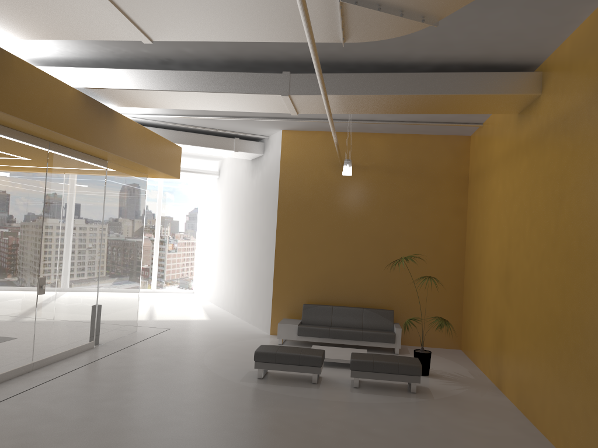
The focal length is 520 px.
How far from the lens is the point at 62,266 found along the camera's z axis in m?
7.96

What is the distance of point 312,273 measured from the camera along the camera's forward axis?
11211 millimetres

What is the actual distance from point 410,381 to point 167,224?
12.9 metres

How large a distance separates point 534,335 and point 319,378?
311 cm

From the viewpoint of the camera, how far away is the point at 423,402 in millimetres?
6889

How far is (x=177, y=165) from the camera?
1119 cm

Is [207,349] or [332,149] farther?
[332,149]

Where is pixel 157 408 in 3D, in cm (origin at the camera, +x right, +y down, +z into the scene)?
(-165, 216, 607)

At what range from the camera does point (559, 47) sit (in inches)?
238

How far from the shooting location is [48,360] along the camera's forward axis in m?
7.71

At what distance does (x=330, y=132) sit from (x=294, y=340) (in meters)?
4.52

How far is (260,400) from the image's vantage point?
6587 millimetres

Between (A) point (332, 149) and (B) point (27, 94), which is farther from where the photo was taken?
(A) point (332, 149)

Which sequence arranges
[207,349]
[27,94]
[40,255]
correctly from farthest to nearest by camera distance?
1. [207,349]
2. [40,255]
3. [27,94]

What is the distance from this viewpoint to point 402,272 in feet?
36.0

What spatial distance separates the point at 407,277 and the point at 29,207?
23.8 ft

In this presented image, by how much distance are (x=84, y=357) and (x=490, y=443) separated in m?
6.12

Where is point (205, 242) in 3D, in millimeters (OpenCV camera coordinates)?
(-3146, 621, 17490)

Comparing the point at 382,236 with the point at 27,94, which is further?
the point at 382,236

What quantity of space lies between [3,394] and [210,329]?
5.53 metres

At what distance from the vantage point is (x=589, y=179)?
5048 mm

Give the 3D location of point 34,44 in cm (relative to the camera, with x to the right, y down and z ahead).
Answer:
(-358, -243, 700)

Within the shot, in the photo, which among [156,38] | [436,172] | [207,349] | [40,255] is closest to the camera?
[156,38]
